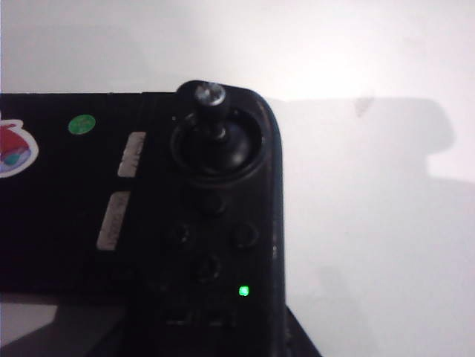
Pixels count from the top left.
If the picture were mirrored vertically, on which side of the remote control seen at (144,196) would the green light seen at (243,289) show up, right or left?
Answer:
Right.
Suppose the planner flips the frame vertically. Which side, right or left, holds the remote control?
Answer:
Left.
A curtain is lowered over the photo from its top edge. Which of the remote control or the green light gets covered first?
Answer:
The remote control.
